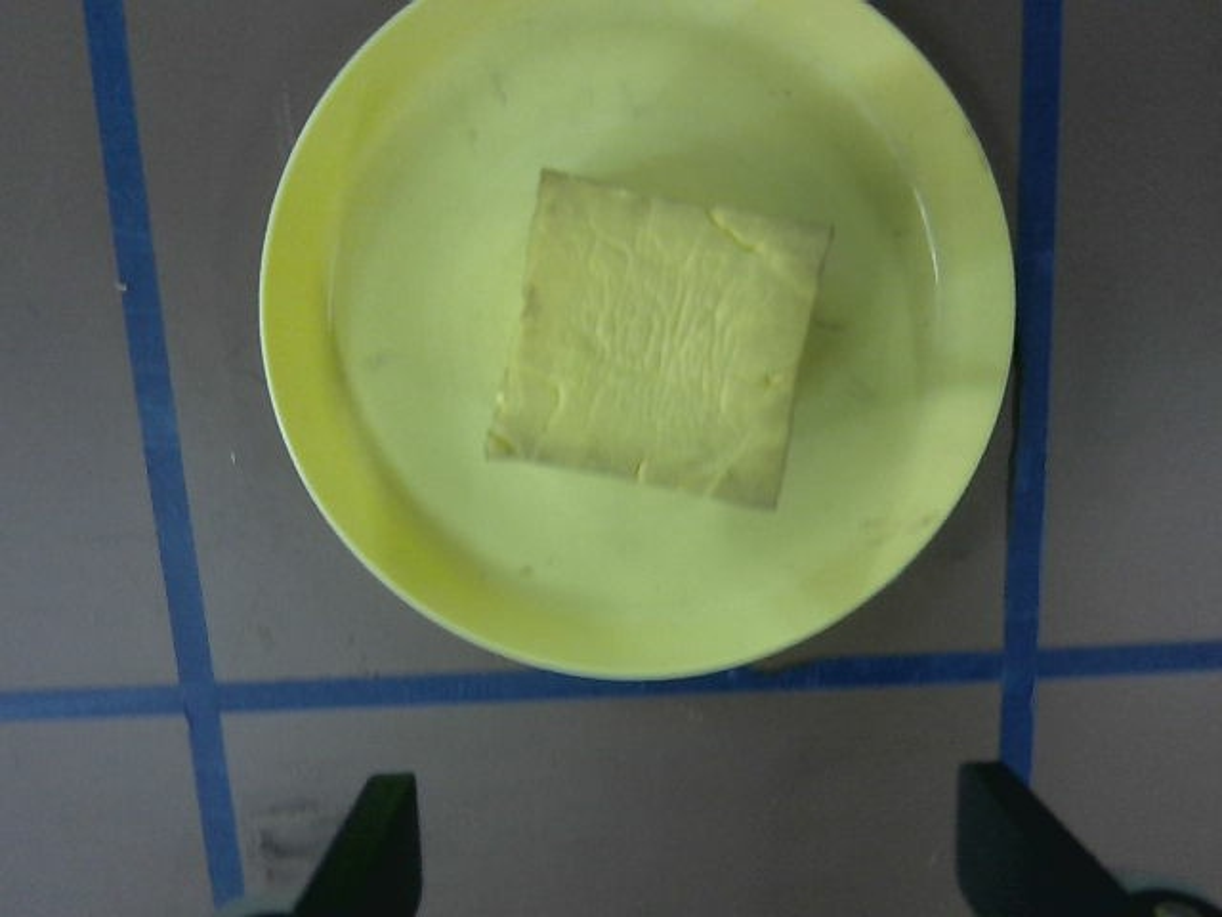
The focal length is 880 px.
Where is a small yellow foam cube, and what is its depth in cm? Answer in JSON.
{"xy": [657, 341], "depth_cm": 17.5}
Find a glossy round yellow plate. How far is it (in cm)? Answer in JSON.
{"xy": [382, 556], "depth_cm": 22.7}
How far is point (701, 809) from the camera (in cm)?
26.2
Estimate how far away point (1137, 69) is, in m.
0.221
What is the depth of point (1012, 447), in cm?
24.0
